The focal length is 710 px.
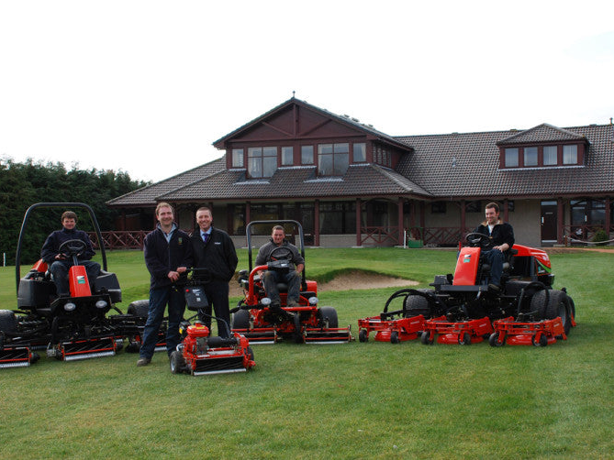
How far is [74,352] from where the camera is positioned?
32.4 ft

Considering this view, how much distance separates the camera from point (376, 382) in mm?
7823

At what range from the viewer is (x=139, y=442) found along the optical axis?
5848mm

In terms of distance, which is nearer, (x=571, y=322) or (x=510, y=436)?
(x=510, y=436)

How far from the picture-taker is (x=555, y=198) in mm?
36357

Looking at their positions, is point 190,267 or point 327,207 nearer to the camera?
point 190,267

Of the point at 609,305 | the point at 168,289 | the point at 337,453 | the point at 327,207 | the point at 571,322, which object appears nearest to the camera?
the point at 337,453

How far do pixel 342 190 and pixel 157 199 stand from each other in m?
10.4

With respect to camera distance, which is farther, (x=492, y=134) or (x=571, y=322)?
(x=492, y=134)

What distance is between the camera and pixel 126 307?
1726 centimetres

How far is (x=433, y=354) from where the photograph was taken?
945 cm

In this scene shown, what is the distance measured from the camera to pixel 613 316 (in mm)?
12545

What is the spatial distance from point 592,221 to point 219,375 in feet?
107

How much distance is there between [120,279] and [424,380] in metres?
17.6

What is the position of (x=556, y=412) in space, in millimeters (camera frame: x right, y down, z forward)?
(2231, 1636, 6398)

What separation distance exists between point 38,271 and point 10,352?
155 centimetres

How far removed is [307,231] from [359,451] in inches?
1308

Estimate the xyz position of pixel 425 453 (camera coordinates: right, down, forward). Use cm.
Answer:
(90, 170, 545)

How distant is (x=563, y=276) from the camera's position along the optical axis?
811 inches

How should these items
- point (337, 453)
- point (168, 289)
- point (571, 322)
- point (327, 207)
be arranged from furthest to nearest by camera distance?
1. point (327, 207)
2. point (571, 322)
3. point (168, 289)
4. point (337, 453)

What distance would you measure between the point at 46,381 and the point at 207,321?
2.14m

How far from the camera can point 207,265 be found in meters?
9.60

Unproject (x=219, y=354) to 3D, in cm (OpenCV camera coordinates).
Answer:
(-106, 152, 870)
